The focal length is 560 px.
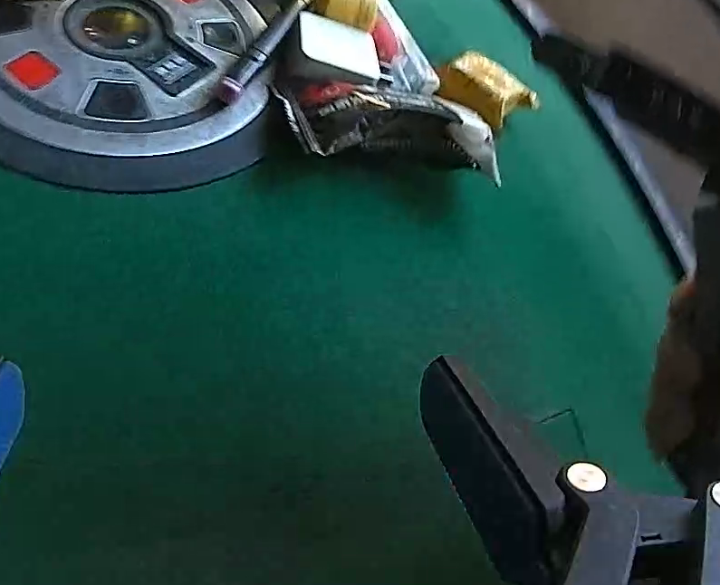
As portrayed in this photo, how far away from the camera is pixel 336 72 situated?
29.9 cm

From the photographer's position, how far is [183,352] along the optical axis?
208 mm

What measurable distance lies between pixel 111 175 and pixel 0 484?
0.464 ft

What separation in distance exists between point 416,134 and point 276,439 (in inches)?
6.84

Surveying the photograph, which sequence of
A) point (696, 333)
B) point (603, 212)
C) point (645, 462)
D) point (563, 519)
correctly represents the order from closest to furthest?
point (563, 519)
point (696, 333)
point (645, 462)
point (603, 212)

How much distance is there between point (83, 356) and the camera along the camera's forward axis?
0.616ft

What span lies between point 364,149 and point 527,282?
124 millimetres

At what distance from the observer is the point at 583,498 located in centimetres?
7.6

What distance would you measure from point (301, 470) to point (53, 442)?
0.09 metres

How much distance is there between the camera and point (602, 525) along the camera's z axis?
0.232 ft

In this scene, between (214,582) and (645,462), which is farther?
(645,462)

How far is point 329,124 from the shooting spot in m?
0.27

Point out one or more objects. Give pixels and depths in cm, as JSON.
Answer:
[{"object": "green table", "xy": [225, 285], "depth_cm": 22.9}]

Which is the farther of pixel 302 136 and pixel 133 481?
pixel 302 136

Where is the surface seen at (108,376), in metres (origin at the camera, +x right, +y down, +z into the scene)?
(-0.091, 0.033, 0.190)

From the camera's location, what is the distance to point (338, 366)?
0.782ft

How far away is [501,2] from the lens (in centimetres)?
51.8

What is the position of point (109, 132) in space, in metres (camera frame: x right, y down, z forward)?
(-0.116, -0.074, 0.233)
